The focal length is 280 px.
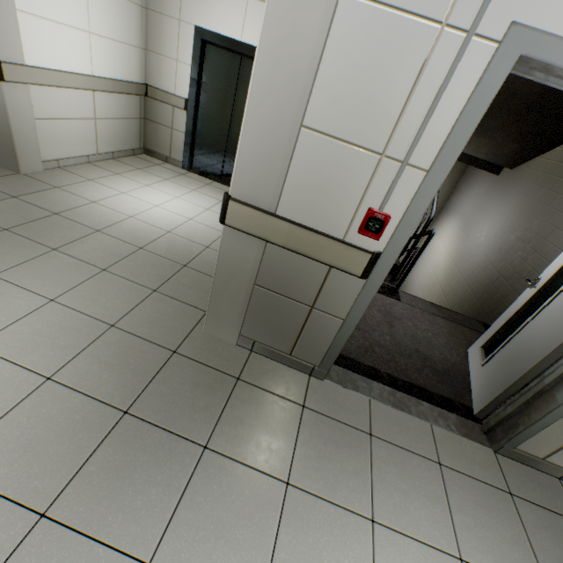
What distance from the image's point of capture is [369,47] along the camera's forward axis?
1.20 meters

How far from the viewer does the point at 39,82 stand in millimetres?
3230

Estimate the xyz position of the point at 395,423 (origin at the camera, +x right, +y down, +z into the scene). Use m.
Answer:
(0.85, 1.06, 2.09)

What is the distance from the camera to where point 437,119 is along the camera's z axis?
1.26m

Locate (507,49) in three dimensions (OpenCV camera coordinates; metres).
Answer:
(0.87, -0.90, 1.09)

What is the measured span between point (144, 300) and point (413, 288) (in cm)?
626

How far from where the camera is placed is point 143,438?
5.05ft

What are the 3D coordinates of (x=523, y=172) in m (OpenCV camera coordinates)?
(3.81, -1.71, 4.42)

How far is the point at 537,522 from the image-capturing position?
180 centimetres

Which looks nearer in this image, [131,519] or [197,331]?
[131,519]

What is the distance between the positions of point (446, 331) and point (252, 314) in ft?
8.37

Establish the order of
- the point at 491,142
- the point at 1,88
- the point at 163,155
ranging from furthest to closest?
1. the point at 163,155
2. the point at 491,142
3. the point at 1,88

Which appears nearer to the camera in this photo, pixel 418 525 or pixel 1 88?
pixel 418 525

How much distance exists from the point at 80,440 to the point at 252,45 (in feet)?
16.8

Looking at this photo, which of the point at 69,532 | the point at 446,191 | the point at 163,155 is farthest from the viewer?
the point at 446,191

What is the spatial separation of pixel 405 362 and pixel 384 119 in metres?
2.16

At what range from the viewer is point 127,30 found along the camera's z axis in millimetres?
4098

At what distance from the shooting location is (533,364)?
2023 mm

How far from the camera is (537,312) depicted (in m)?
2.29

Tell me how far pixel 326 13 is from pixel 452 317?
3.61 meters

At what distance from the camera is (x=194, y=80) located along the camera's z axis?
4.54m

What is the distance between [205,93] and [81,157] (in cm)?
221

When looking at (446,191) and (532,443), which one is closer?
(532,443)
